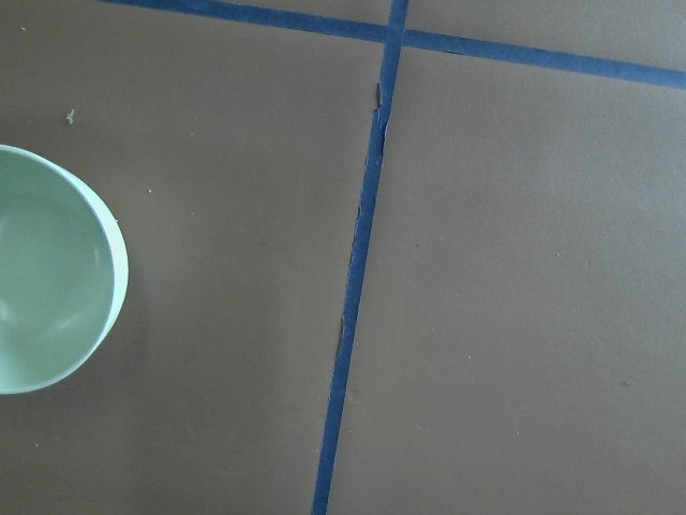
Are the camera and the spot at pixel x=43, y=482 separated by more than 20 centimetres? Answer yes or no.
yes
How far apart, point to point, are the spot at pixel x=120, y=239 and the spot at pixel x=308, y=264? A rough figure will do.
11 centimetres
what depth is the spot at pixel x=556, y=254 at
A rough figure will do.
31 centimetres
